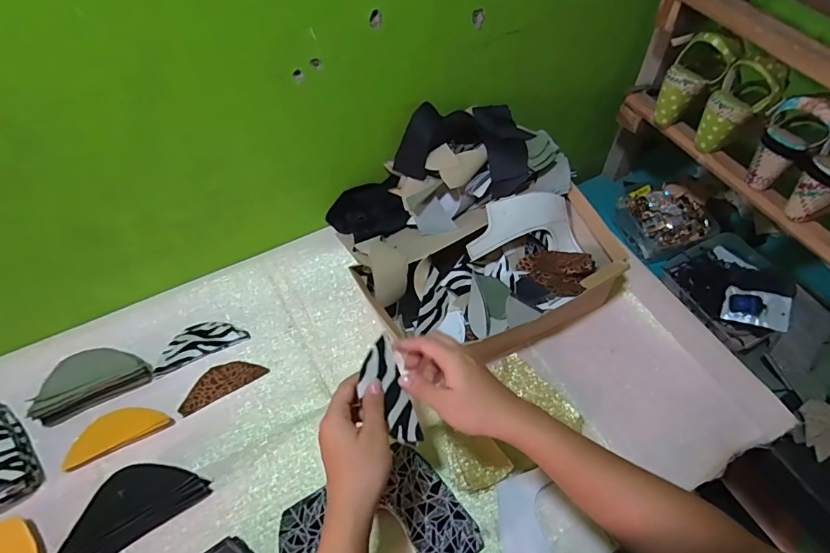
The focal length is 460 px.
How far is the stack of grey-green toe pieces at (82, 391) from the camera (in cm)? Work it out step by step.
Edge pixels: (26, 416), (145, 361)
Actual span ~ 16.1 cm
Span in pixels = sqrt((145 - 26)**2 + (416 - 361)**2) = 131 px
Distance = focal length * actual span / span in pixels = 460 * 16.1 / 131 = 56.5 cm
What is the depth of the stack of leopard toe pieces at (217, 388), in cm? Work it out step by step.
Edge pixels: (178, 412), (264, 366)
Actual span ~ 12.7 cm
Span in pixels = sqrt((264 - 178)**2 + (412 - 366)**2) = 98 px
Distance = focal length * actual span / span in pixels = 460 * 12.7 / 98 = 59.6 cm
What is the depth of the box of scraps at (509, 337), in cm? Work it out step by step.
Edge pixels: (390, 331), (599, 218)
Actual span ~ 34.0 cm
Span in pixels = sqrt((599 - 390)**2 + (331 - 218)**2) = 238 px
Distance = focal length * actual span / span in pixels = 460 * 34.0 / 238 = 65.7 cm
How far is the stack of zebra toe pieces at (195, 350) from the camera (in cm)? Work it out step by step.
Edge pixels: (153, 374), (249, 332)
Actual span ~ 14.2 cm
Span in pixels = sqrt((249 - 153)**2 + (374 - 332)**2) = 105 px
Distance = focal length * actual span / span in pixels = 460 * 14.2 / 105 = 62.2 cm
